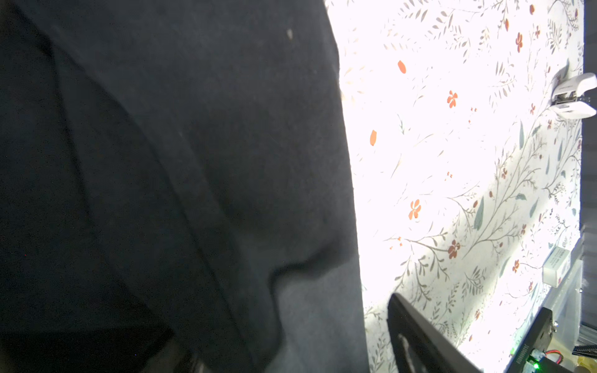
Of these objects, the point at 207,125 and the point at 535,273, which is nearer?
the point at 207,125

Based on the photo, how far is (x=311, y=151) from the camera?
10.4 cm

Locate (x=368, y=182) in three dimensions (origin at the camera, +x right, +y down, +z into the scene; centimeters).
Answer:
(4.6, -0.2, 13.7)

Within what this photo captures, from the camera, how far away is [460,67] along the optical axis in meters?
0.171

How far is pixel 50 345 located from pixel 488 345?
39.9 cm

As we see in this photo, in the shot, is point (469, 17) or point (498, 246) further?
point (498, 246)

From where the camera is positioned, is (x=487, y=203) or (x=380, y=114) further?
(x=487, y=203)

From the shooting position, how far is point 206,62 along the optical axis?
0.076 m

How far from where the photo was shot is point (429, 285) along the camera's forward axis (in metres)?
0.185

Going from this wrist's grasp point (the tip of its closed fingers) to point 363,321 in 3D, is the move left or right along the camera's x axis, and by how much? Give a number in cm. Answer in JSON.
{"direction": "right", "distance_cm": 4.5}

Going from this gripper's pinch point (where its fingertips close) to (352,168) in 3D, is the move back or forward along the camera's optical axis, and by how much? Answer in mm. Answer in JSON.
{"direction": "forward", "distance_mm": 36}

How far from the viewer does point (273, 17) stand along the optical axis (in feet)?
0.288

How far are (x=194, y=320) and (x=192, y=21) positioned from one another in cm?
10.2

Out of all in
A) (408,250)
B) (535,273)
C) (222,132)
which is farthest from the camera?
(535,273)

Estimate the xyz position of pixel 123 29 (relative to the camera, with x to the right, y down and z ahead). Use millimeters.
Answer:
(-56, -47, 66)

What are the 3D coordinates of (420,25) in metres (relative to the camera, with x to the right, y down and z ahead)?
(0.084, -0.104, 0.144)

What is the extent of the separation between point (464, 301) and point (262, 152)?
0.261 meters

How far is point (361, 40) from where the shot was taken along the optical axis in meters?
0.123

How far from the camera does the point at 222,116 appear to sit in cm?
8.1

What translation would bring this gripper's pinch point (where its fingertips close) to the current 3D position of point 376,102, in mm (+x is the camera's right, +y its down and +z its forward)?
(50, -101, 39)

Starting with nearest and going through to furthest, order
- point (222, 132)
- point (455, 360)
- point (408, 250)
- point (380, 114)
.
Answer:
1. point (455, 360)
2. point (222, 132)
3. point (380, 114)
4. point (408, 250)

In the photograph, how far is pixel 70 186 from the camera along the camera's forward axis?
2.61 inches

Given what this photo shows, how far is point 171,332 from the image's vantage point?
0.071 m

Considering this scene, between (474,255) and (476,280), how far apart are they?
29mm

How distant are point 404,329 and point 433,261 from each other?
132 millimetres

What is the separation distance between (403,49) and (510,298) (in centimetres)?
34.0

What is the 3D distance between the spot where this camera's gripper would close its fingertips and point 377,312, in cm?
9.4
